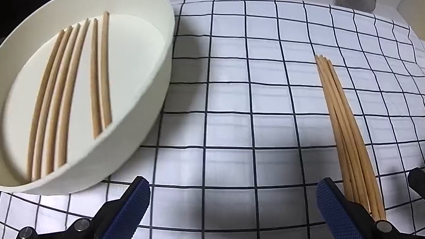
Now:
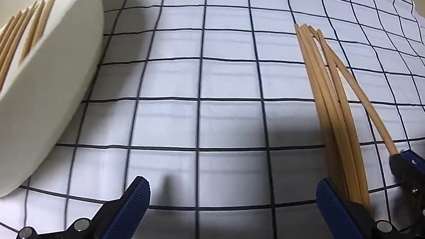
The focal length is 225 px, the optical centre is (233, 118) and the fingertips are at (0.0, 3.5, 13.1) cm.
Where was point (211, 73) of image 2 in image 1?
[257, 94]
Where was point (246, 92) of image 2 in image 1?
[282, 108]
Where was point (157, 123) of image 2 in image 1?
[224, 130]
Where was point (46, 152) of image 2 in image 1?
[132, 151]
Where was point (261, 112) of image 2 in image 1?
[293, 123]
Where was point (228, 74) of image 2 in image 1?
[269, 95]
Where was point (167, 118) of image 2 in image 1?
[231, 127]
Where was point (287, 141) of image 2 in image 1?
[312, 143]
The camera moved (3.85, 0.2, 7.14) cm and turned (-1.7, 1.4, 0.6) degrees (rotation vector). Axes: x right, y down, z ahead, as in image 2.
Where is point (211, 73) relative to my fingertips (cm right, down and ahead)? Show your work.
In image 1: (257, 94)
Lens distortion: small
Corrected for the turn = (257, 94) rotated by (1.7, -1.4, -0.6) degrees = (251, 87)
Disparity in x = 251 − 211 = 40 px
Pixels from centre = 251 − 233 = 18 px
Depth = (focal length × move right − pixels from centre × move ahead) ÷ disparity = (225 × 3.85 − 18 × 7.14) ÷ 40 = (866.25 − 128.52) ÷ 40 = 737.73 ÷ 40 = 18.4 cm
Right of the camera = (x − centre x) × depth ÷ focal length = (211 − 233) × 18.4 ÷ 225 = -1.8 cm
Down from the camera = (y − centre y) × depth ÷ focal length = (73 − 118) × 18.4 ÷ 225 = -3.7 cm
Offset = (right, down, depth) − fingertips = (-1.8, -3.7, 18.4) − (0.0, 3.5, 13.1) = (-1.8, -7.2, 5.3) cm
Is that point where the fingertips would close? no
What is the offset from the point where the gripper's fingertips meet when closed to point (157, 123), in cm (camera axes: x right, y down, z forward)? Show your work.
In image 1: (224, 130)
Lens distortion: small
Corrected for the turn = (224, 130) rotated by (1.7, -1.4, -0.6) degrees = (219, 123)
Disparity in x = 219 − 157 = 62 px
Pixels from centre = 219 − 233 = -14 px
Depth = (focal length × move right − pixels from centre × move ahead) ÷ disparity = (225 × 3.85 − (-14) × 7.14) ÷ 62 = (866.25 − (-99.96)) ÷ 62 = 966.21 ÷ 62 = 15.6 cm
Right of the camera ≈ -5.5 cm
Down from the camera ≈ 0.4 cm
Offset = (right, down, depth) − fingertips = (-5.5, 0.4, 15.6) − (0.0, 3.5, 13.1) = (-5.5, -3.1, 2.5) cm
Is that point where the fingertips would close? no
